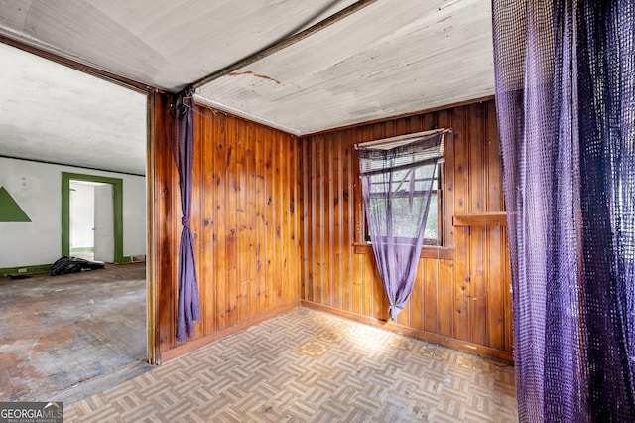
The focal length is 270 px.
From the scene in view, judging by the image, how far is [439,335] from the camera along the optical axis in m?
2.86

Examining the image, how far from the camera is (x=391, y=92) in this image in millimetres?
2529

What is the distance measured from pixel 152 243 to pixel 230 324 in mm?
1269

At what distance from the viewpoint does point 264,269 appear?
349cm

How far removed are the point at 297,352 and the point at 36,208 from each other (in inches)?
283

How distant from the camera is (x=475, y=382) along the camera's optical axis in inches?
86.4

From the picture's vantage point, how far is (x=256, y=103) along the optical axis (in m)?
2.85

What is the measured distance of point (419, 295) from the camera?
2.98 m

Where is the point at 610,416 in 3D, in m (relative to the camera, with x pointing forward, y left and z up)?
(0.77, -0.83, -0.58)

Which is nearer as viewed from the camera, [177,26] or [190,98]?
[177,26]

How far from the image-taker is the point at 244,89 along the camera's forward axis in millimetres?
2516

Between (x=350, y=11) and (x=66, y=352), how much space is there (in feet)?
12.1

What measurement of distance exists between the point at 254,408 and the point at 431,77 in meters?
2.86

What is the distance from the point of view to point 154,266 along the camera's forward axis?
7.96ft

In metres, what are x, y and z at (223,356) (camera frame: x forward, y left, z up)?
(2.59, 0.89, -1.38)

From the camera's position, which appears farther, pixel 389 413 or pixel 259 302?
pixel 259 302

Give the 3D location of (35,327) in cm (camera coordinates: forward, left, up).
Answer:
(318, 330, -135)

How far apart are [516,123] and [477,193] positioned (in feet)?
6.16

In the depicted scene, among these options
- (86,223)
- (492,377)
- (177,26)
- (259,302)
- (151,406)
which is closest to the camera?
(177,26)

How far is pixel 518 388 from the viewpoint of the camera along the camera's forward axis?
0.96m

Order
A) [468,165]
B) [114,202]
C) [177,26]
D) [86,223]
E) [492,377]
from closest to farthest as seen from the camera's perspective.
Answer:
[177,26] < [492,377] < [468,165] < [114,202] < [86,223]

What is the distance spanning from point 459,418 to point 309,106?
9.60ft

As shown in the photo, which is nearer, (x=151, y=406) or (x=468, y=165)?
(x=151, y=406)
